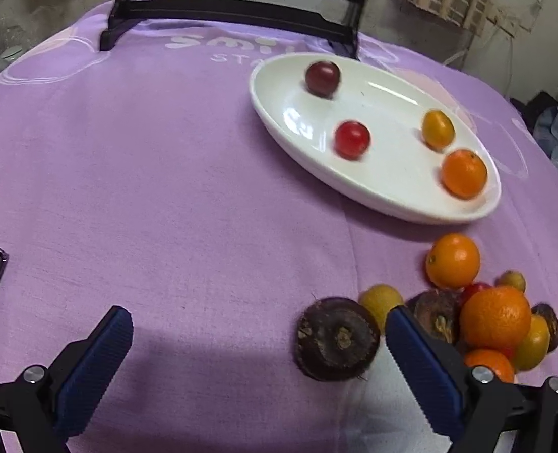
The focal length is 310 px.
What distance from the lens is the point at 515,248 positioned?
0.794 ft

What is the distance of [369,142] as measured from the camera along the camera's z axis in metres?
0.236

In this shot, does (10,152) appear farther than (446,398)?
Yes

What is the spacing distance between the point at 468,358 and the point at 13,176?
0.317 meters

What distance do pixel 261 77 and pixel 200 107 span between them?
63mm

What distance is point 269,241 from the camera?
0.186 m

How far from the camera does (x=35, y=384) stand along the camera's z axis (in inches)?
2.10

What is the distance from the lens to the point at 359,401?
0.138 metres

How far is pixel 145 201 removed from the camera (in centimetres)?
18.2

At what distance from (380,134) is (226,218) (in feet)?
0.616

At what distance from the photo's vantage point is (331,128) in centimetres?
27.2

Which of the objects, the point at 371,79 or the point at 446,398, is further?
the point at 371,79

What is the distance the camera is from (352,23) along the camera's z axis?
0.369m

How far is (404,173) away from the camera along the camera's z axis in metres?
0.254

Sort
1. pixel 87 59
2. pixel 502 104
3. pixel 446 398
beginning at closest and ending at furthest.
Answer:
pixel 446 398 < pixel 87 59 < pixel 502 104

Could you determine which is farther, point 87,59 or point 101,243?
point 87,59

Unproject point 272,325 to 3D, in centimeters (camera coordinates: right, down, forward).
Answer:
(-0.3, 5.1, 15.4)

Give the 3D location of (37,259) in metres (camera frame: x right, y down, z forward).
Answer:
(-0.139, 0.020, 0.139)

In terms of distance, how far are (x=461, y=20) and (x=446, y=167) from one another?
2.933 feet

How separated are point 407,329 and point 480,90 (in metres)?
0.625

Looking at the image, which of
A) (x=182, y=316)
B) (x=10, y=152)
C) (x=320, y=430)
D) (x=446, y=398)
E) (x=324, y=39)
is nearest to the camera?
(x=446, y=398)

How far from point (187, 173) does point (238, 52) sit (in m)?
0.228

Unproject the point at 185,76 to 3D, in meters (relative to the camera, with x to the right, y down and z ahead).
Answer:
(-0.095, -0.156, 0.285)
